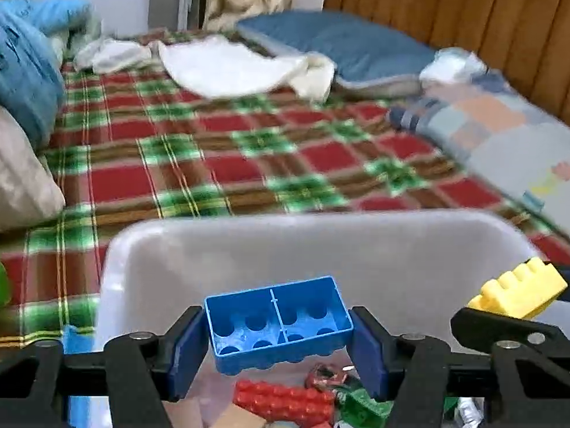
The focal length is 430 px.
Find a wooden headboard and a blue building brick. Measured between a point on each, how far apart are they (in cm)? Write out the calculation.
Wooden headboard: at (567, 9), depth ≈ 74.6 cm
Blue building brick: at (276, 323), depth ≈ 14.1 cm
Offset in the image plane ≈ 84.6 cm
Depth offset = 74.6 − 14.1 = 60.5 cm
Straight-line distance = √(offset in the image plane² + depth offset²) = √(84.6² + 60.5²) = 104.0 cm
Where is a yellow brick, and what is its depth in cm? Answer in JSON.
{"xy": [517, 288], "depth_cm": 16.4}
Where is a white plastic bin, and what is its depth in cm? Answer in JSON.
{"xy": [305, 235], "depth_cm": 26.1}
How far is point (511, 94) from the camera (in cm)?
82.8
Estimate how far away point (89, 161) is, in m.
0.575
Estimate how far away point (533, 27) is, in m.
0.832
